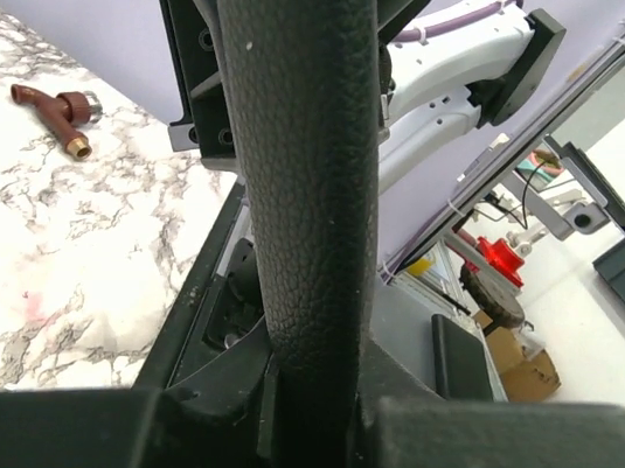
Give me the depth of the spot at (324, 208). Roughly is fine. about 7 cm
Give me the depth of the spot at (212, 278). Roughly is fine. about 54 cm
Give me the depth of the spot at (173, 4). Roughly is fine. about 15 cm
